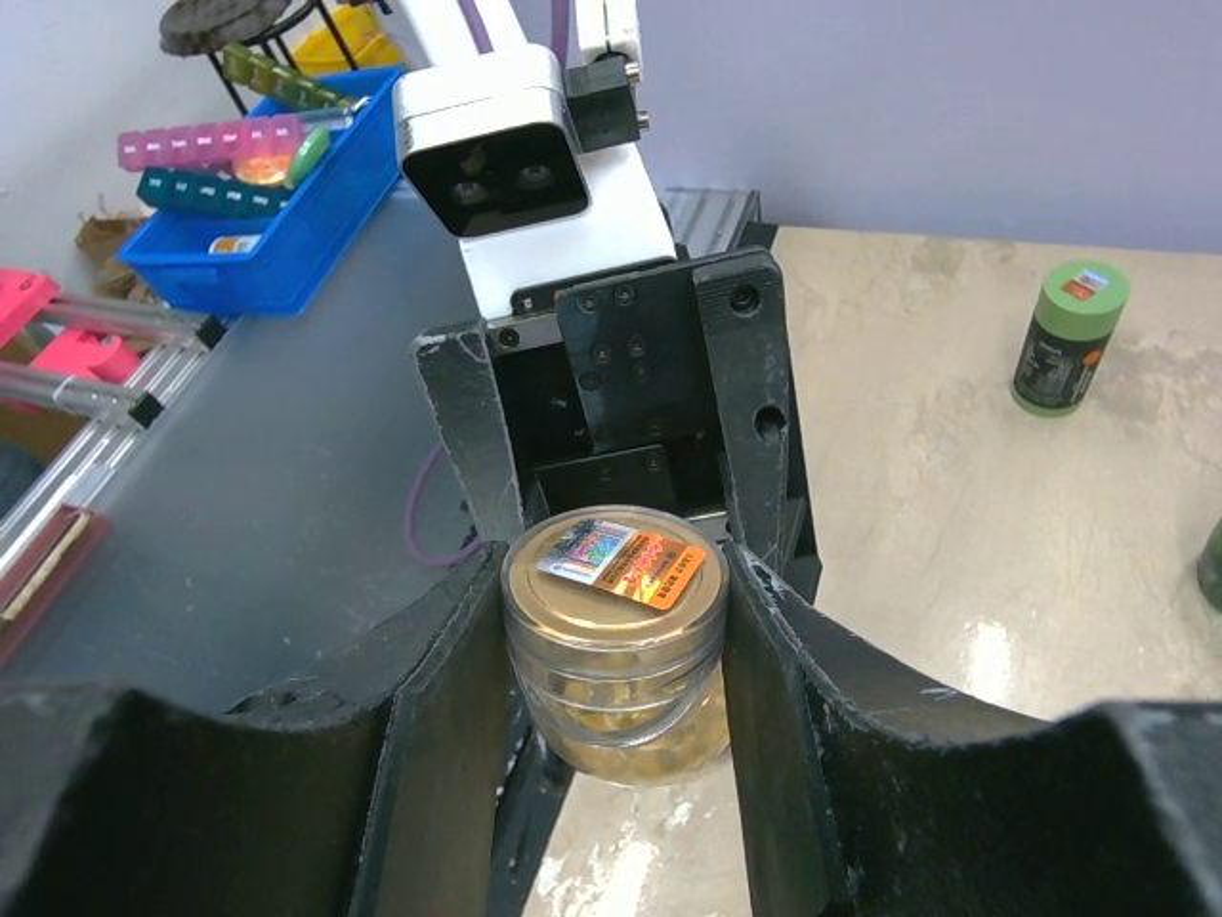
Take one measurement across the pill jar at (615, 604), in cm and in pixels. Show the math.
True size ≈ 5.0 cm
Edges: (614, 507), (617, 782)
Size in pixels = √((617 - 614)² + (782 - 507)²) = 275 px
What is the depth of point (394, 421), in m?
0.676
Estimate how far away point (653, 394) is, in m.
0.216
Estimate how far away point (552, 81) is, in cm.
17.1
